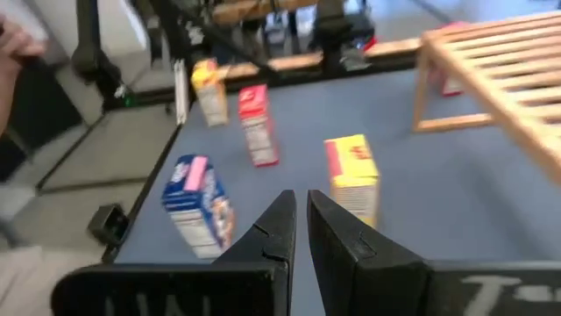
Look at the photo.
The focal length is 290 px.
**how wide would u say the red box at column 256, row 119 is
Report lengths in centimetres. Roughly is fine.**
around 4 cm

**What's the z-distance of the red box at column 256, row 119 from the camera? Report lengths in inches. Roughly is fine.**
around 16 in

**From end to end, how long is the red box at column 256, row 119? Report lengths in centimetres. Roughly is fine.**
around 12 cm

